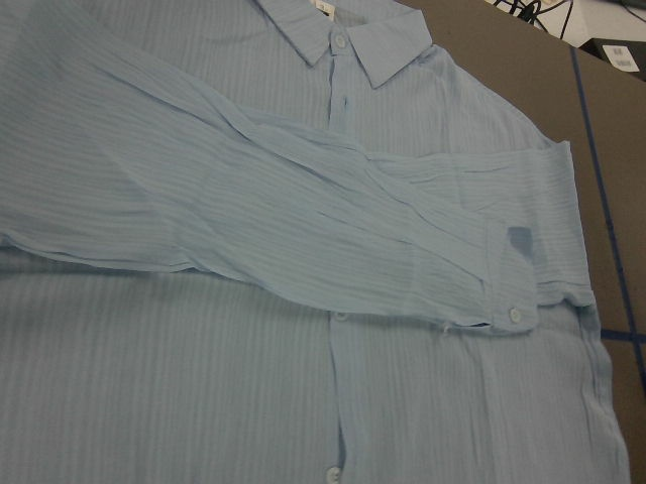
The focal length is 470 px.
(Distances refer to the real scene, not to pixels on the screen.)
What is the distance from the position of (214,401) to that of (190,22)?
0.930 feet

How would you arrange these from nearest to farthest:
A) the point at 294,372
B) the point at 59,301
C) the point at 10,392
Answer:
the point at 10,392, the point at 59,301, the point at 294,372

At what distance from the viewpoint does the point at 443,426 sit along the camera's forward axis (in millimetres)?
349

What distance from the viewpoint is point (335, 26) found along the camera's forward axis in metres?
0.432

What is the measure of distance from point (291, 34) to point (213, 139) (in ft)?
0.440

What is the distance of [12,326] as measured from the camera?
0.825 feet

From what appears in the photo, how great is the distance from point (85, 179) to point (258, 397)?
0.175 metres

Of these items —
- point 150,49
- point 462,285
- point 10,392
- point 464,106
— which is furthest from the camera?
point 464,106

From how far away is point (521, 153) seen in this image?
19.66 inches

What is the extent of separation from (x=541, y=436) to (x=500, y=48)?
0.423 m

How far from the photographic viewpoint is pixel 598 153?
1.878 feet

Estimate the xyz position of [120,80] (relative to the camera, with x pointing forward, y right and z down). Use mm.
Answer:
(325, -141, -114)

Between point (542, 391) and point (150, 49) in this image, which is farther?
point (542, 391)

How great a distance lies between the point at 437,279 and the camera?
0.392 meters

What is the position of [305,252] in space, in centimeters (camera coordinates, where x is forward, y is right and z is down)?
(34.5, -1.3, 0.6)

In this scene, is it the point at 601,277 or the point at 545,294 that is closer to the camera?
the point at 545,294

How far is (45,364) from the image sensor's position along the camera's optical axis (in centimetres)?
25.3

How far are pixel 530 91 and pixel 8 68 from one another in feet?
1.689

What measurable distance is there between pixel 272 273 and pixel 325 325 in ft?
0.174

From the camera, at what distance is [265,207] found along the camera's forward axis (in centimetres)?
34.2

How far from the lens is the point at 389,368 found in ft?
1.133

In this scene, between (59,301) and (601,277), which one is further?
(601,277)

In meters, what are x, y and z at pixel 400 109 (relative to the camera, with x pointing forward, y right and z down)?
(0.442, 0.072, -0.127)
